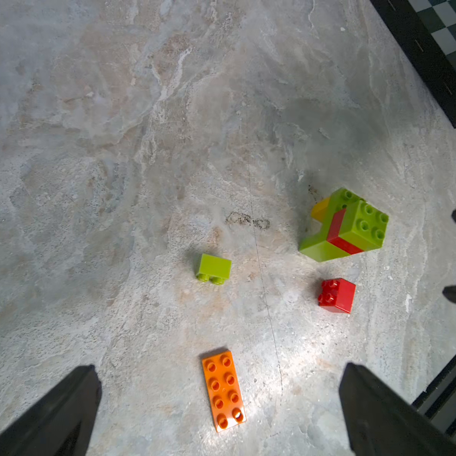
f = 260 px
- Are the gripper and the lime green brick at 213,269 aligned to within 5cm? Write 1 for yes and 0 for no.
= 0
- What's the horizontal offset of the orange brick at 219,368 from the tool tip in this view in centimeters?
= right: 0.1
- how far is the lime green brick at 213,269 in front of gripper along the direction its pointing
(Unit: centimeters) Leave out the unit.
= 15.3
- Moving forward 6cm along where it's aimed, does the hand stay short of the orange brick at 219,368? Write 1 for yes and 0 for no.
= 1
